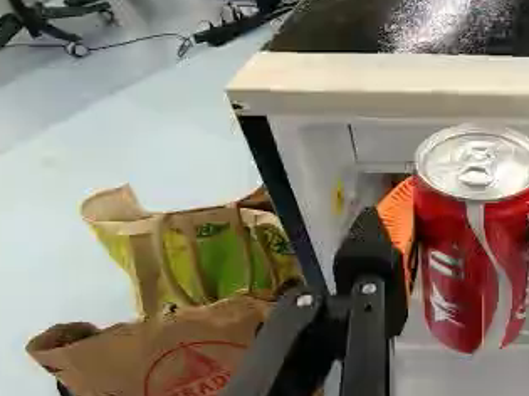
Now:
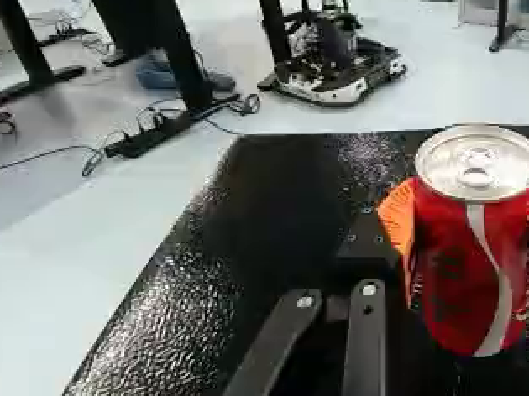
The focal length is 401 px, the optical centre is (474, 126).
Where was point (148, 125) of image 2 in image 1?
[229, 18]
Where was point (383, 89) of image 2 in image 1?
hidden
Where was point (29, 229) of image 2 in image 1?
[139, 92]
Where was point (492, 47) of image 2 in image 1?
out of view
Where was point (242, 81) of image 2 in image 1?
out of view
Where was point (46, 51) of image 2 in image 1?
out of view
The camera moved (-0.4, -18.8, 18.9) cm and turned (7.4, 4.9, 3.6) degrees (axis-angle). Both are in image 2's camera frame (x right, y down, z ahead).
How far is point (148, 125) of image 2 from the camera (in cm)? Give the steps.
In image 1: (229, 18)
Lens distortion: small
With the camera's turn undone = (229, 18) rotated by (-7.4, -4.9, -3.6) degrees = (181, 84)
Shift in y = 84 - 125 = -41 px
Pixels from centre = 84 - 126 = -42 px
Depth = (focal length × move down - pixels from centre × move ahead) / shift = (401 × (-18.8) - (-42) × 18.9) / (-41) = (-7538.8 - (-793.8)) / (-41) = -6745 / (-41) = 164.5 cm
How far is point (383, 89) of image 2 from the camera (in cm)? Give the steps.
In image 1: hidden, so can't triangulate
Depth by eye ≈ 224.5 cm
